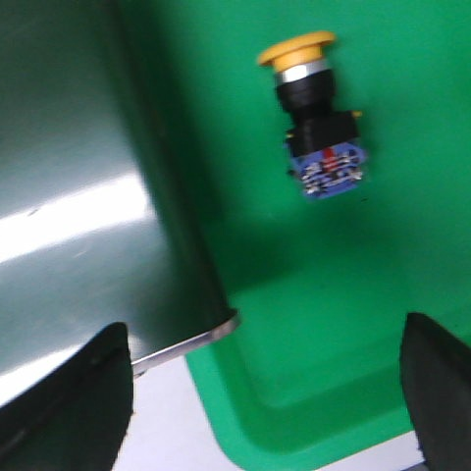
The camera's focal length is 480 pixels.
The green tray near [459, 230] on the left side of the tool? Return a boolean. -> false
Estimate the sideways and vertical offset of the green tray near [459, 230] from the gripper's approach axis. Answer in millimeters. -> right by 105, down by 28
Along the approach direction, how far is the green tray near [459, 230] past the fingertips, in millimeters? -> 156
